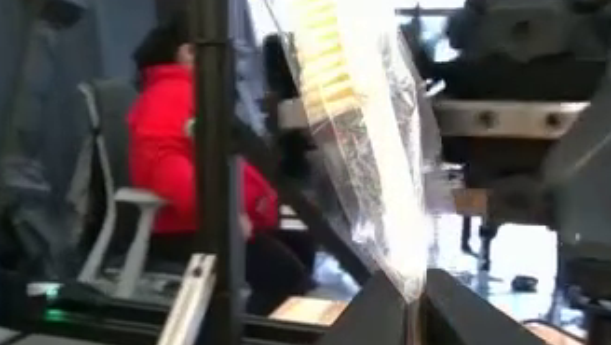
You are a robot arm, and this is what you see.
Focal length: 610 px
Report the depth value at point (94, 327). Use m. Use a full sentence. Point (94, 327) has a depth from the camera of 0.640 metres.
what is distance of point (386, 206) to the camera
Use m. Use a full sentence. The depth at point (386, 206) is 0.103 metres.
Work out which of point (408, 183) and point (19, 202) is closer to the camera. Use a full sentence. Depth-wise, of point (408, 183) and point (19, 202), the nearer is point (408, 183).
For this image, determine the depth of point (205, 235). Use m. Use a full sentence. From the lens, point (205, 235) is about 0.558 metres away.
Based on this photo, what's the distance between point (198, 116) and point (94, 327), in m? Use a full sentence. Point (94, 327) lies at a distance from point (198, 116) of about 0.261 metres.
